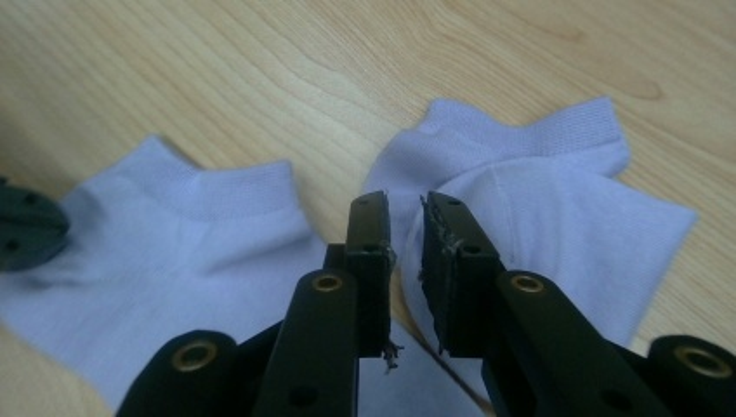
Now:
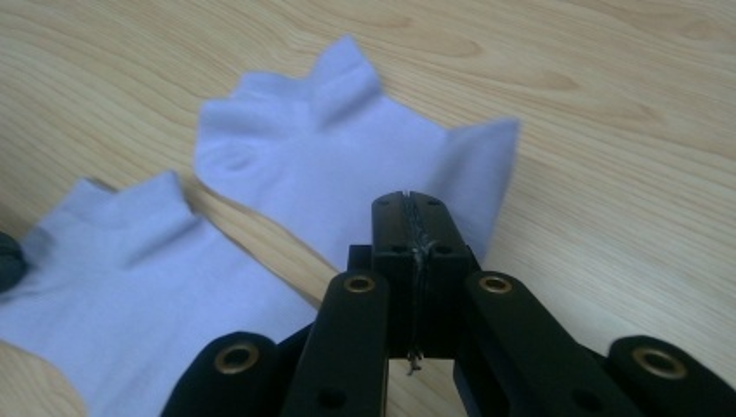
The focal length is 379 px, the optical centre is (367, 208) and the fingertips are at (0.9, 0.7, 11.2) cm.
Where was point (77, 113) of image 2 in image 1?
[149, 42]
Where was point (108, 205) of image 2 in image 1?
[188, 185]
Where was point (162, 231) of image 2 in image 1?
[264, 242]
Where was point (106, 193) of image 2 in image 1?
[186, 167]
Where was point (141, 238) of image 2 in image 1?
[233, 244]
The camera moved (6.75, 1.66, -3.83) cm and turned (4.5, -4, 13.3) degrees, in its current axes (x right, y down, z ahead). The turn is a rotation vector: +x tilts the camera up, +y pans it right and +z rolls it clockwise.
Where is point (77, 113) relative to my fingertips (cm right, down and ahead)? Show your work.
In image 1: (149, 42)
Lens distortion: small
With the camera's turn undone = (149, 42) rotated by (-4.5, 4, -13.3) degrees = (161, 129)
Disparity in x = 161 - 77 = 84 px
Pixels from centre = 161 - 367 = -206 px
Depth = (focal length × move right - pixels from centre × move ahead) / disparity = (379 × 6.75 - (-206) × (-3.83)) / 84 = (2558.25 - 788.98) / 84 = 1769.27 / 84 = 21.1 cm
Right of the camera ≈ -16.4 cm
Down from the camera ≈ -5.3 cm
From the fingertips = (right, down, depth) - fingertips = (-16.4, -5.3, 21.1) - (0.9, 0.7, 11.2) = (-17.3, -6.0, 9.9) cm
Between the fingers? no
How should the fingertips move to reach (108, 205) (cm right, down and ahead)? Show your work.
In image 1: (188, 185)
Lens distortion: small
With the camera's turn undone = (188, 185) rotated by (-4.5, 4, -13.3) degrees = (222, 252)
Disparity in x = 222 - 108 = 114 px
Pixels from centre = 222 - 367 = -145 px
Depth = (focal length × move right - pixels from centre × move ahead) / disparity = (379 × 6.75 - (-145) × (-3.83)) / 114 = (2558.25 - 555.35) / 114 = 2002.9 / 114 = 17.6 cm
Right of the camera = (x - centre x) × depth / focal length = (108 - 367) × 17.6 / 379 = -12.0 cm
Down from the camera = (y - centre y) × depth / focal length = (205 - 208) × 17.6 / 379 = -0.1 cm
From the fingertips = (right, down, depth) - fingertips = (-12.0, -0.1, 17.6) - (0.9, 0.7, 11.2) = (-12.9, -0.8, 6.4) cm
Between the fingers? no
